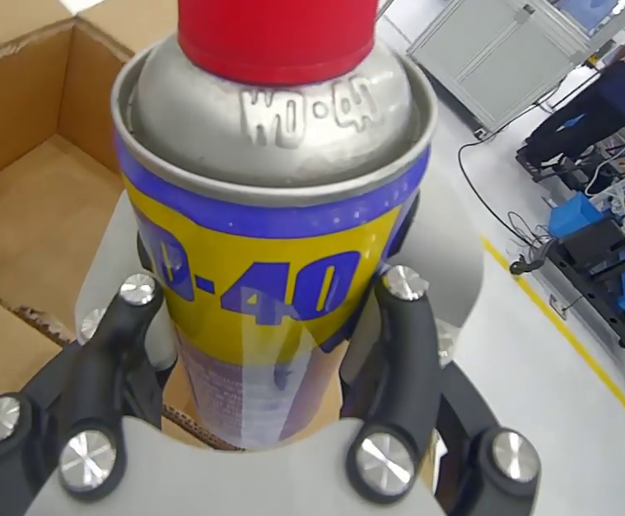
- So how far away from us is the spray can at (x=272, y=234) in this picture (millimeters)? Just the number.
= 67
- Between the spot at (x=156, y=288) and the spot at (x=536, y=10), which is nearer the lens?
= spot at (x=156, y=288)
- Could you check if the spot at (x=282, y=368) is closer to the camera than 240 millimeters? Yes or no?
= Yes.
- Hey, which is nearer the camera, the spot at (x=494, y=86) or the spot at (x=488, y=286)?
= spot at (x=488, y=286)
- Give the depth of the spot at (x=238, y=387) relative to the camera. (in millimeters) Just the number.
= 112
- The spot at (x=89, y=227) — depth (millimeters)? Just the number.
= 378
